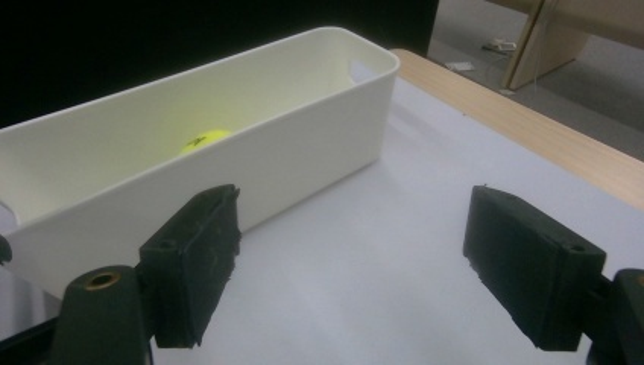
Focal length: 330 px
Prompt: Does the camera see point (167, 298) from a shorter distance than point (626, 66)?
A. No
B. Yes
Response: B

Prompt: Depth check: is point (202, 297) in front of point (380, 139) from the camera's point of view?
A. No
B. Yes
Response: B

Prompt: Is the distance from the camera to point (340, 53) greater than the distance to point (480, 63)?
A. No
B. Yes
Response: A

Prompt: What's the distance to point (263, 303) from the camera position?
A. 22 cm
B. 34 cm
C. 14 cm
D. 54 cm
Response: A

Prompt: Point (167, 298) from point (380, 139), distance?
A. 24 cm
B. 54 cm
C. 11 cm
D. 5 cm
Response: A

